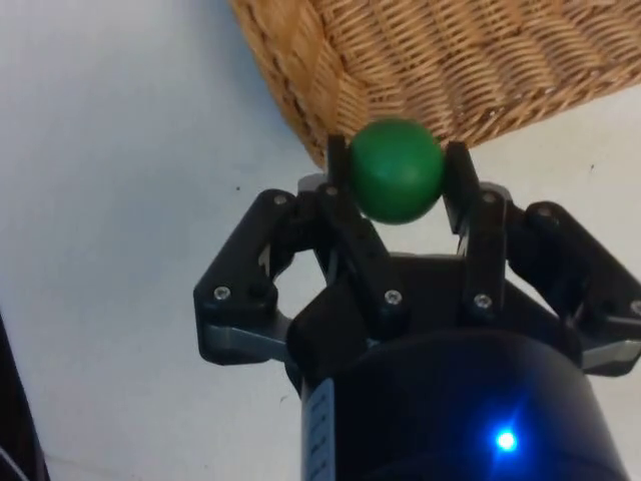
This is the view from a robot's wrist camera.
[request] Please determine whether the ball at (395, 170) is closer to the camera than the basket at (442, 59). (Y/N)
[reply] Y
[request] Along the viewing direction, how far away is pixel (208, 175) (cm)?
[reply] approximately 41.6 centimeters
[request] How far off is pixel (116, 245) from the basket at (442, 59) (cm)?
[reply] approximately 26.1 centimeters
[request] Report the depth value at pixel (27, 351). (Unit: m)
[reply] approximately 0.509 meters
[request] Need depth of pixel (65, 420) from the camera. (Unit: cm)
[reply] approximately 56.3 centimeters
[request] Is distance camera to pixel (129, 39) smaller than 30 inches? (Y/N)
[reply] Y
